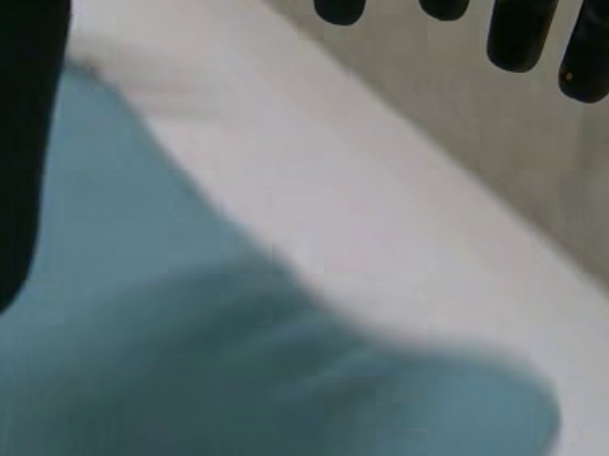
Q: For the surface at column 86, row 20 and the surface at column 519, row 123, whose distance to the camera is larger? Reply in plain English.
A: The more distant is the surface at column 519, row 123.
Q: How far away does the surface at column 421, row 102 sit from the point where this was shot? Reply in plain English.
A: 27.9 in from the camera.
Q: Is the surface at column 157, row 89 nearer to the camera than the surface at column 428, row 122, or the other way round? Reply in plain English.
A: The surface at column 157, row 89 is the nearer one.
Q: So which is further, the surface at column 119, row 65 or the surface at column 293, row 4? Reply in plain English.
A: That would be the surface at column 293, row 4.
